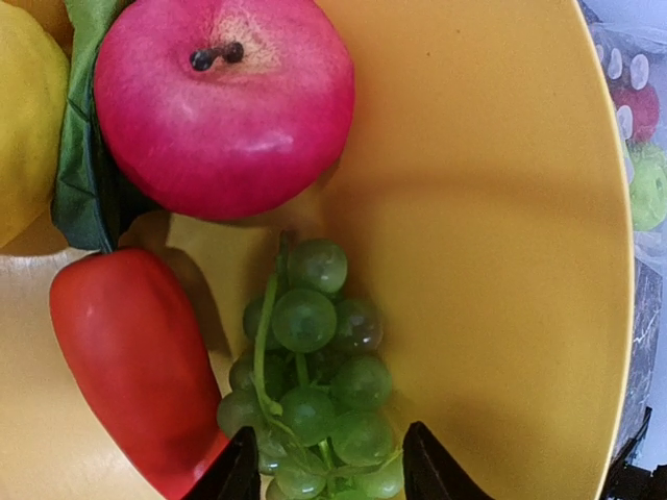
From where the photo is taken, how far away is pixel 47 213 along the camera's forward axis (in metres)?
0.102

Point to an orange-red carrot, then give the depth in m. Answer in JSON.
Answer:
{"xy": [137, 353], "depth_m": 0.081}

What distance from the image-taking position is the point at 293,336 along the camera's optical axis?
99 millimetres

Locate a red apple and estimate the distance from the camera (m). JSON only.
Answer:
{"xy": [224, 103], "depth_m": 0.067}

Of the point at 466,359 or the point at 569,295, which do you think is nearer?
the point at 569,295

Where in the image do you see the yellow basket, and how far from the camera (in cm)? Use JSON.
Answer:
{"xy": [490, 260], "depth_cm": 7.5}

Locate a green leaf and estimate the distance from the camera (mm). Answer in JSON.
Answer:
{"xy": [83, 156], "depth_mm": 80}

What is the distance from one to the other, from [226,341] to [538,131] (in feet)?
0.398

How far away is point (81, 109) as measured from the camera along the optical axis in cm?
7.6

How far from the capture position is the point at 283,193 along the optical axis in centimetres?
8.6

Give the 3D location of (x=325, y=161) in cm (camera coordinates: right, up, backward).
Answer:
(0.0, 2.2, -8.7)

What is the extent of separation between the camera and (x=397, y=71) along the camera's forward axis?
0.284ft

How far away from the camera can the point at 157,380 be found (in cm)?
8.4

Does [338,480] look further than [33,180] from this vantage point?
Yes

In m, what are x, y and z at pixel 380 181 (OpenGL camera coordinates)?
(0.017, 0.020, -0.103)

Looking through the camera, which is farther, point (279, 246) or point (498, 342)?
point (279, 246)

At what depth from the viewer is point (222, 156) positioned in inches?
2.79

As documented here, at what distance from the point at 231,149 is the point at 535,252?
6.6 centimetres

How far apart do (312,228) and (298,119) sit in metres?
0.066

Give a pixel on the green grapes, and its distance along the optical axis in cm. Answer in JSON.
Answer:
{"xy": [312, 353], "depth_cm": 10.6}

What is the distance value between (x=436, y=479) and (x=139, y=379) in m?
0.076

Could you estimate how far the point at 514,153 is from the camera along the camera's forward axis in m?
0.065

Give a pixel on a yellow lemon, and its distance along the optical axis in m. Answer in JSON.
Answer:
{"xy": [26, 116], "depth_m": 0.060}
